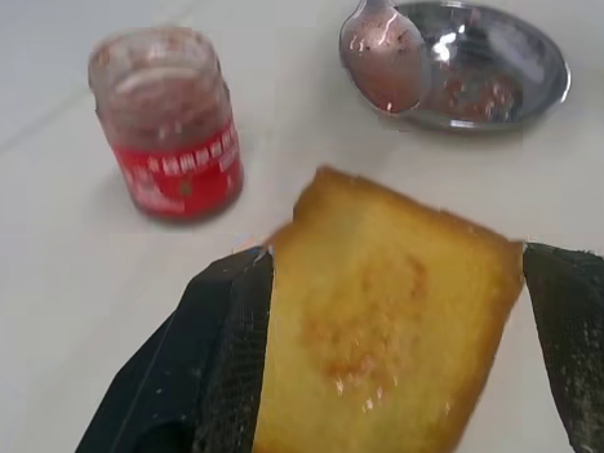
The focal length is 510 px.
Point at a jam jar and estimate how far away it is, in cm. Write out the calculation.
Location: (155, 78)
Endpoints: (138, 29), (200, 216)
Apparent size = sqrt((200 - 138)^2 + (216 - 29)^2) = 197 px
Physical size: about 8.8 cm
Depth = focal length * physical size / apparent size = 510 * 8.8 / 197 = 22.8 cm
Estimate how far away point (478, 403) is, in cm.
19.9
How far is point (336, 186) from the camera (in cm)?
24.7
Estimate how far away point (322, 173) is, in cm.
25.2
